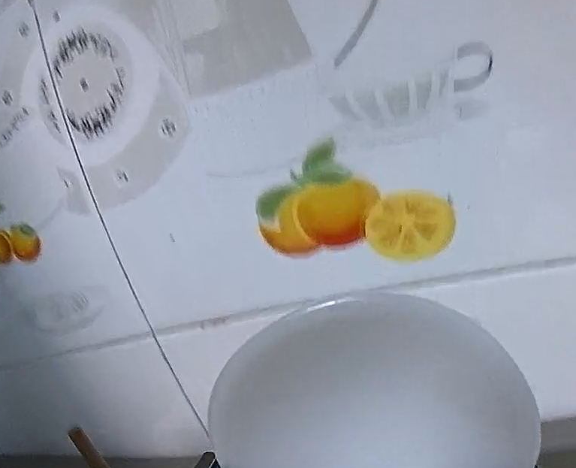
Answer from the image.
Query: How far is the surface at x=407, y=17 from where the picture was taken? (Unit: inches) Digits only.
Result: 7.5
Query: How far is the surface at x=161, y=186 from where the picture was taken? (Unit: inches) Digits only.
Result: 10.0
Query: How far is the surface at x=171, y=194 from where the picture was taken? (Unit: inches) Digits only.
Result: 10.0
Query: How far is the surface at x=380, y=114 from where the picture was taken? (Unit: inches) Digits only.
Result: 8.3
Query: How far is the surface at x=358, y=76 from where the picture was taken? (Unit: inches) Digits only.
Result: 8.1
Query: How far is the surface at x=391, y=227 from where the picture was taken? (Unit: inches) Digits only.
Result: 9.0
